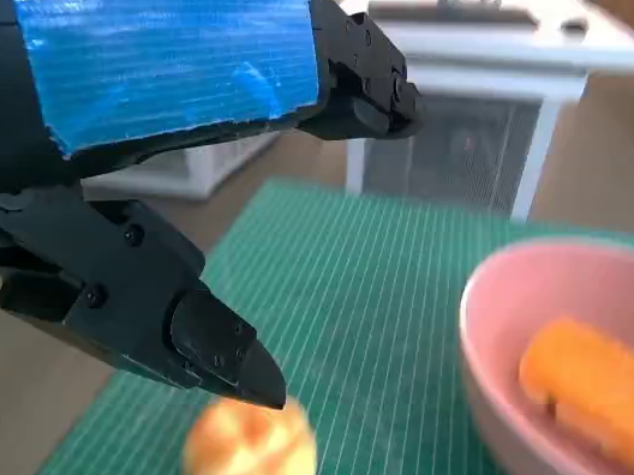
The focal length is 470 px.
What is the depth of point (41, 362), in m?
1.094
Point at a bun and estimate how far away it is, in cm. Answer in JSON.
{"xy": [252, 446], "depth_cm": 25.2}
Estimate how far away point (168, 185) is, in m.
1.714
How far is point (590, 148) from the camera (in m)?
2.155
